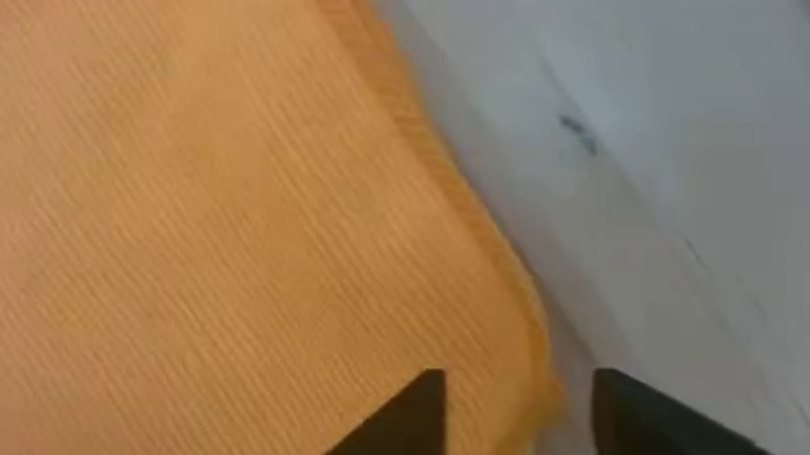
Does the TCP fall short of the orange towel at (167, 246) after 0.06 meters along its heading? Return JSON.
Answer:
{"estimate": false}
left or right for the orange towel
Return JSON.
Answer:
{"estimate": "left"}
